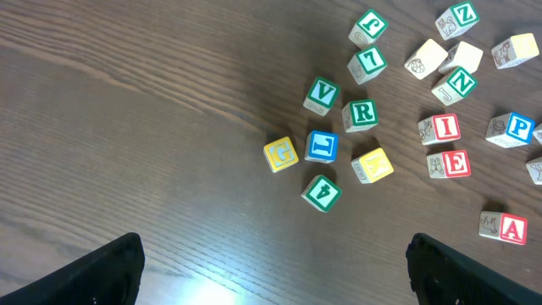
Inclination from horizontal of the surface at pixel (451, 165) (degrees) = 3°
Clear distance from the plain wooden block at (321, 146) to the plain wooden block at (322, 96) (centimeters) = 2.4 centimeters
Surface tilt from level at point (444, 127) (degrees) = 2°
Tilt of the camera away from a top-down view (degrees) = 9°
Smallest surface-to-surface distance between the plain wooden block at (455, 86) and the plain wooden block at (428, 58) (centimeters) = 1.4 centimeters
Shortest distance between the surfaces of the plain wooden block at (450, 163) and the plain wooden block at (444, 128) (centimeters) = 1.1 centimeters
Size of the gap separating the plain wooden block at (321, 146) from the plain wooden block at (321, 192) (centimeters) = 1.7 centimeters
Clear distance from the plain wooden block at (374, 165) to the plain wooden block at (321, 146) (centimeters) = 2.3 centimeters
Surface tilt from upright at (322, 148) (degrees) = 89°
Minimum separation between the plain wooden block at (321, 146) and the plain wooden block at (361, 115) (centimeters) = 2.1 centimeters
